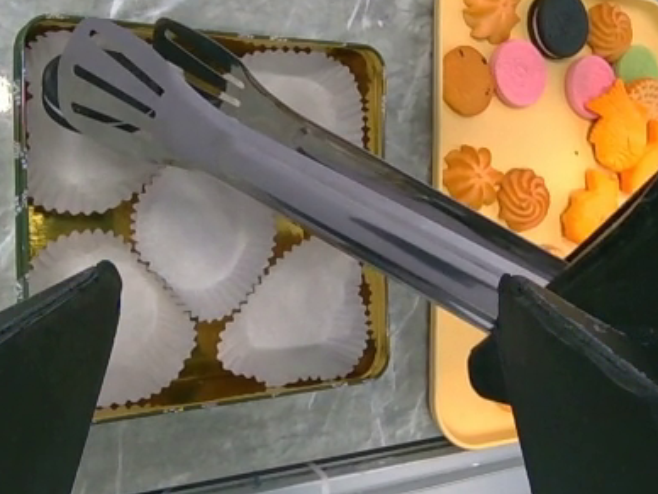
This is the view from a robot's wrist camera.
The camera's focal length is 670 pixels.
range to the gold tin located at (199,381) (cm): 32.3
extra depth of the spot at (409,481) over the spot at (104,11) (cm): 9.3
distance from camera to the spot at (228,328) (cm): 33.3
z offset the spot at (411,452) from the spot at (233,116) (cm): 19.7
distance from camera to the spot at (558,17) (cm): 43.4
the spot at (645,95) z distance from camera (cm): 46.0
